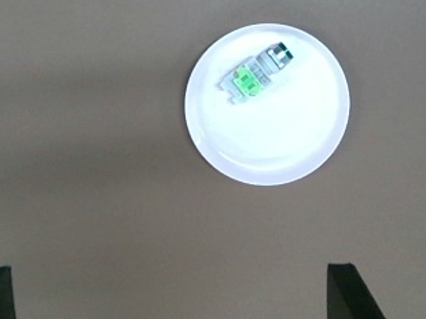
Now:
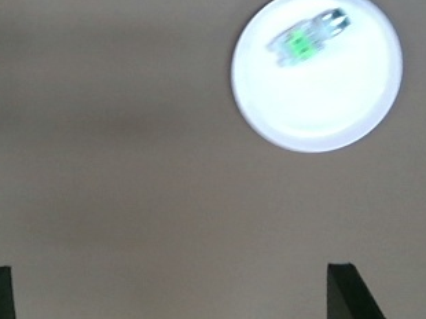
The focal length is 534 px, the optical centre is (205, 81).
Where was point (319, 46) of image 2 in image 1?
[266, 80]
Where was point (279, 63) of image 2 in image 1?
[230, 101]
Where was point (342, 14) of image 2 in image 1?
[285, 48]
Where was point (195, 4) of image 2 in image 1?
[144, 51]
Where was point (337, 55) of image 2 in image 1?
[286, 88]
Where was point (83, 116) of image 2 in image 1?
[45, 169]
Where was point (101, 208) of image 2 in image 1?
[71, 259]
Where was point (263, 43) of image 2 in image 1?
[212, 82]
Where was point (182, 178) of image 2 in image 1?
[148, 222]
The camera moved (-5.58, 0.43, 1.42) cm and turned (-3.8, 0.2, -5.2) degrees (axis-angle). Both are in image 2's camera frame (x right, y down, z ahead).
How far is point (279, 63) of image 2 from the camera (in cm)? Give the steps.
In image 1: (230, 101)
Lens distortion: small
Without the rotation = (230, 101) rotated by (3.8, -0.2, 5.2) degrees = (228, 68)
Parallax in x = 228 − 279 = -51 px
Pixels from centre = 228 − 205 = 23 px
Depth = (focal length × move right − pixels from centre × move ahead) / parallax = (534 × (-5.58) − 23 × 1.42) / (-51) = (-2979.72 − 32.66) / (-51) = -3012.38 / (-51) = 59.1 cm
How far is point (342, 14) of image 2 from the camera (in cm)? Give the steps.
In image 1: (285, 48)
Lens distortion: small
Without the rotation = (285, 48) rotated by (3.8, -0.2, 5.2) degrees = (288, 20)
Parallax in x = 288 − 342 = -54 px
Pixels from centre = 288 − 205 = 83 px
Depth = (focal length × move right − pixels from centre × move ahead) / parallax = (534 × (-5.58) − 83 × 1.42) / (-54) = (-2979.72 − 117.86) / (-54) = -3097.58 / (-54) = 57.4 cm
